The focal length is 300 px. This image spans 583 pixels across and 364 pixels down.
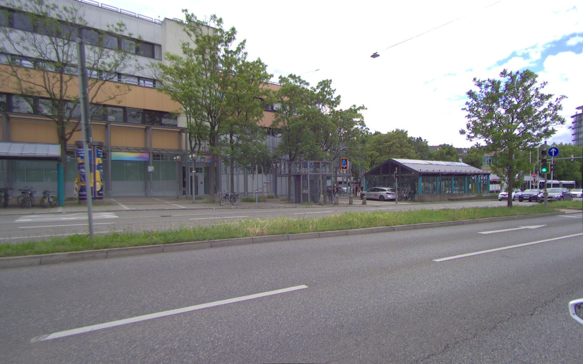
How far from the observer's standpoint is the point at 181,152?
3261 cm

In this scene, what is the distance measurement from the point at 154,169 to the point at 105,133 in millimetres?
5333

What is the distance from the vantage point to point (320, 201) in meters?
24.3

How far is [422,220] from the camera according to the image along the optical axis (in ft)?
34.4

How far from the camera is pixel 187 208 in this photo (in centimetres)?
1920

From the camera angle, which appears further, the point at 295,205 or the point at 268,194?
the point at 268,194

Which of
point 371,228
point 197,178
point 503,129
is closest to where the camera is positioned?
point 371,228

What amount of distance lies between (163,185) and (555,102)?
31.8 meters

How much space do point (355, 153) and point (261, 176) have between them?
12237 millimetres

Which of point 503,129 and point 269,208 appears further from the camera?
point 269,208

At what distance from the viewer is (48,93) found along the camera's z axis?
21559 mm

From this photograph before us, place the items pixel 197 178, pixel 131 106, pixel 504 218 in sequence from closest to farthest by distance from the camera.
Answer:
pixel 504 218
pixel 131 106
pixel 197 178

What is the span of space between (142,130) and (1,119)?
10243 millimetres

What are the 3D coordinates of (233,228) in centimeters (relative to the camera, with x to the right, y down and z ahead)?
(-154, 109, 770)

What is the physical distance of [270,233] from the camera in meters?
7.49

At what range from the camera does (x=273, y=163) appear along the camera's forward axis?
113 feet

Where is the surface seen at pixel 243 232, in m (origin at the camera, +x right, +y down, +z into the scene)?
(-1.27, 1.16, 7.53)

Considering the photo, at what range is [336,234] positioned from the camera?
835 cm

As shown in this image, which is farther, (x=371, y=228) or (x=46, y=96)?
(x=46, y=96)

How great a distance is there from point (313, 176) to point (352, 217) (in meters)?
15.9

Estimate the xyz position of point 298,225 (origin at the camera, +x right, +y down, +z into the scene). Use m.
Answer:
(0.13, 1.14, 8.54)

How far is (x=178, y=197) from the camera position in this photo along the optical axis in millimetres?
26997

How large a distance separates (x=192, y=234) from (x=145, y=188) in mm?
26514
